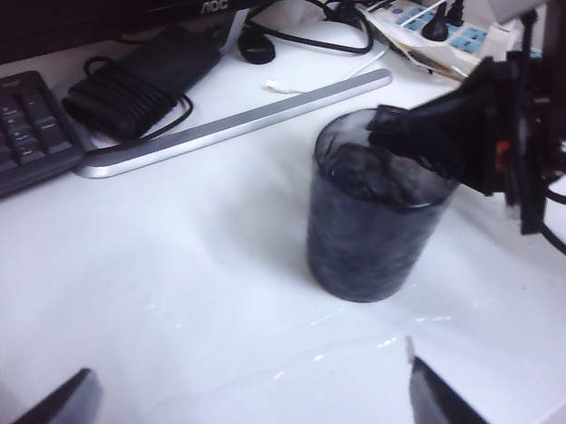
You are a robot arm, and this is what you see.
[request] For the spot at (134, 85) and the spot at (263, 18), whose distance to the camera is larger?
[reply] the spot at (263, 18)
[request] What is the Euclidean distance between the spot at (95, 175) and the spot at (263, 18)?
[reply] 11.8 in
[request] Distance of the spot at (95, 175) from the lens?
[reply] 13.0 in
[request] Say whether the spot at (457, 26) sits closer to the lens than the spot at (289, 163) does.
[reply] no
